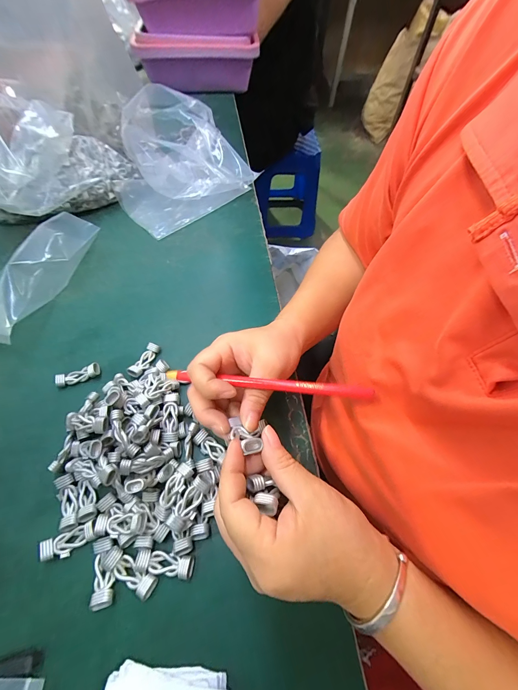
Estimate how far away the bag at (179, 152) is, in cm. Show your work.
Edges: (136, 93), (217, 209)
Real size: about 24.0 cm
Apparent size = sqrt((217 - 136)^2 + (209 - 93)^2) = 141 px
Focal length: about 280 px
Depth = focal length * real size / apparent size = 280 * 24.0 / 141 = 47.7 cm
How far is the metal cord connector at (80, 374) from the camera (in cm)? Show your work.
Edges: (54, 384), (100, 368)
Real size: about 5.4 cm
Apparent size = sqrt((100 - 54)^2 + (384 - 368)^2) = 49 px
Depth = focal length * real size / apparent size = 280 * 5.4 / 49 = 30.9 cm
